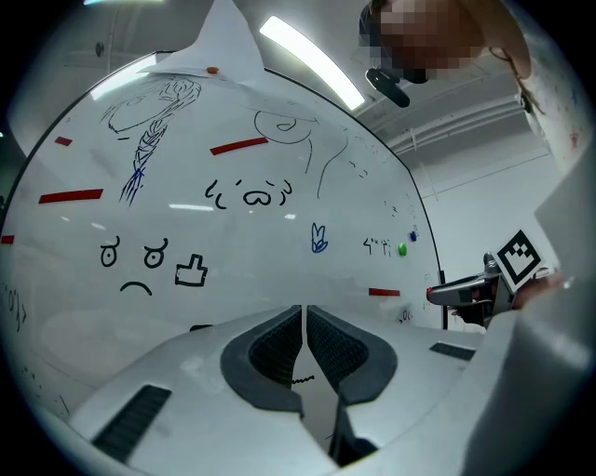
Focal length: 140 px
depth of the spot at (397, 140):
1473 millimeters
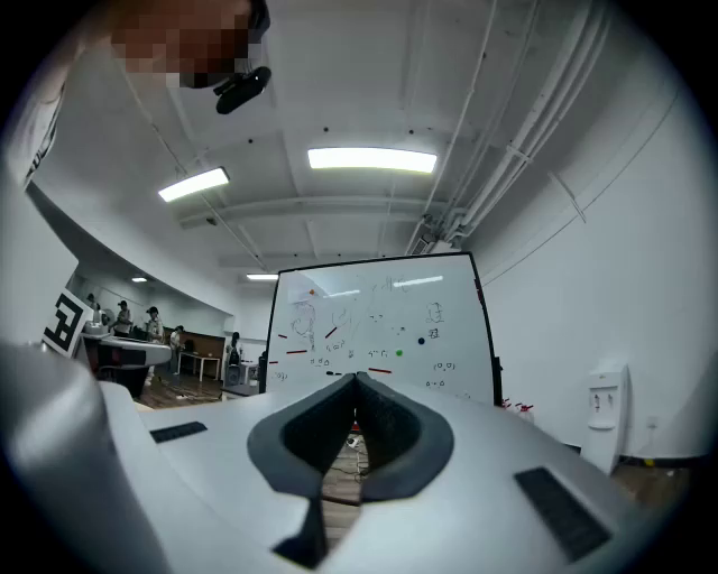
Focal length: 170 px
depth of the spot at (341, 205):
2580 millimeters
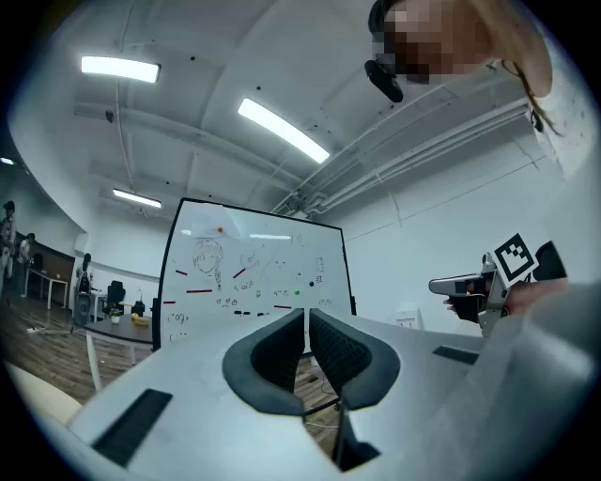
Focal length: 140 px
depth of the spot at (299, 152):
2199 millimeters
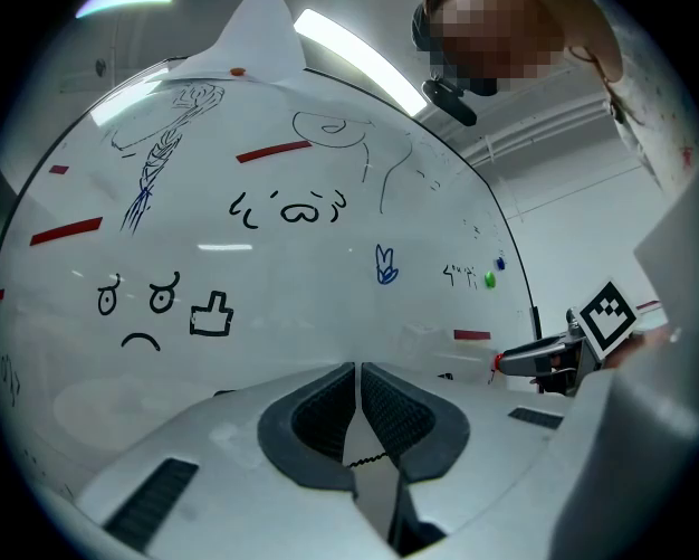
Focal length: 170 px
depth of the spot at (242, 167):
112 millimeters
